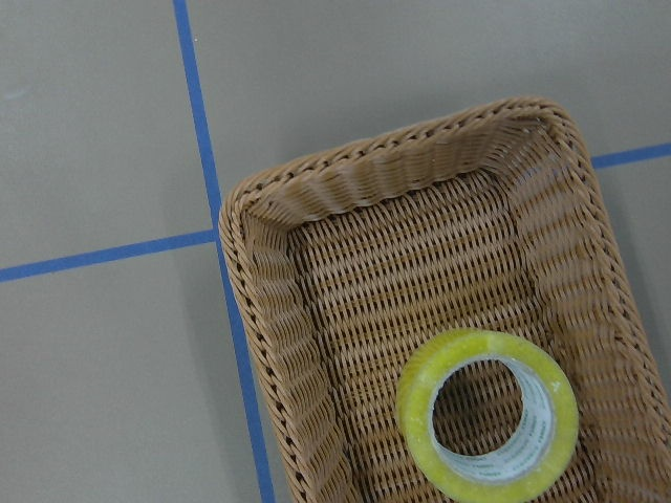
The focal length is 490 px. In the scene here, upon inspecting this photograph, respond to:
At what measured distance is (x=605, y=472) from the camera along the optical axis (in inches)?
13.77

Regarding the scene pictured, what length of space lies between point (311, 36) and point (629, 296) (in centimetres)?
30.2

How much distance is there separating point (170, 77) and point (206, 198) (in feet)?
0.336

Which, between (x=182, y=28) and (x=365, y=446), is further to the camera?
(x=182, y=28)

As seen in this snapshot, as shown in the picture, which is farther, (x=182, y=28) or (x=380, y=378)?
(x=182, y=28)

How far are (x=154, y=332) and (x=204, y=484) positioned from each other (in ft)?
0.394

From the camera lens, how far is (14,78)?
0.385m

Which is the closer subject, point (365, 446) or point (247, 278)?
point (247, 278)

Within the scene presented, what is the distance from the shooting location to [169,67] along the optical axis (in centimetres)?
38.8

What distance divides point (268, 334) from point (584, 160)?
23.7cm

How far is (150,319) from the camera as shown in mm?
375

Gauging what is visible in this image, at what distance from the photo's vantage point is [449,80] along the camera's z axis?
1.280 feet

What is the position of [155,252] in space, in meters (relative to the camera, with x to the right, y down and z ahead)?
(-0.140, -0.001, 0.379)

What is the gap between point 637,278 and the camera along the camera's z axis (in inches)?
14.93

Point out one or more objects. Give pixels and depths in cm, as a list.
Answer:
- tape (418, 408): 31.3 cm
- basket (377, 263): 36.9 cm

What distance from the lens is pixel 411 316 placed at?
1.211 feet

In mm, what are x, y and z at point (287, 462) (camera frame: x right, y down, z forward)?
(-30, 132, 308)

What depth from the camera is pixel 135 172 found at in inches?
15.01
